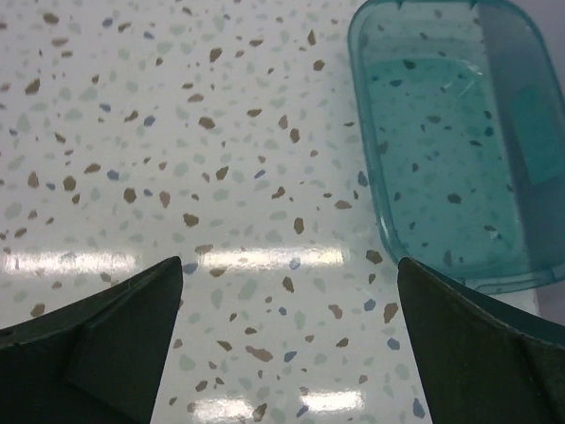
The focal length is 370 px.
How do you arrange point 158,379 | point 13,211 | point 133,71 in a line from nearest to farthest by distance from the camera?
point 158,379, point 13,211, point 133,71

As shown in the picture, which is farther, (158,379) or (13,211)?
(13,211)

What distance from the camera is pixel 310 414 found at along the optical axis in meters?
0.393

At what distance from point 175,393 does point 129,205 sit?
21.6 centimetres

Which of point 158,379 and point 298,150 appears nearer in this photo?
point 158,379

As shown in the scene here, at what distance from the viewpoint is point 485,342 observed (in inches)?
3.17

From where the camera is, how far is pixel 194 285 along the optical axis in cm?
42.2

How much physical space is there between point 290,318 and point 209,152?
22.4cm

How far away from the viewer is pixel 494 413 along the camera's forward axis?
0.077m

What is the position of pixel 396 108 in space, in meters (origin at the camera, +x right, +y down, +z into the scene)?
(0.156, -0.141, 0.506)

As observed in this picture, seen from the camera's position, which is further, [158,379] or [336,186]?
[336,186]

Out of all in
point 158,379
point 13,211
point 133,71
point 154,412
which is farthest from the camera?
point 133,71

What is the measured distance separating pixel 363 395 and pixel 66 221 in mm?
388

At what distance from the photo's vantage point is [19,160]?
44.6cm

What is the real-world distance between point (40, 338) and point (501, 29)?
600 mm

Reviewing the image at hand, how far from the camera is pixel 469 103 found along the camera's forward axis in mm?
518

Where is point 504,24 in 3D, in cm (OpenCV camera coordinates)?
(29.1, -24.6, 48.1)

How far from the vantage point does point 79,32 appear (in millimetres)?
500

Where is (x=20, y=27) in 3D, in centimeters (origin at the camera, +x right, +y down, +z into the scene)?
(-33.9, -23.8, 49.4)

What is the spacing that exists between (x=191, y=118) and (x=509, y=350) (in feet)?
1.512

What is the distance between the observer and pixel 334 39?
529 mm

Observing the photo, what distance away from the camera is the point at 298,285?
16.96 inches

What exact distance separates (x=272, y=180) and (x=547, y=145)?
1.110ft
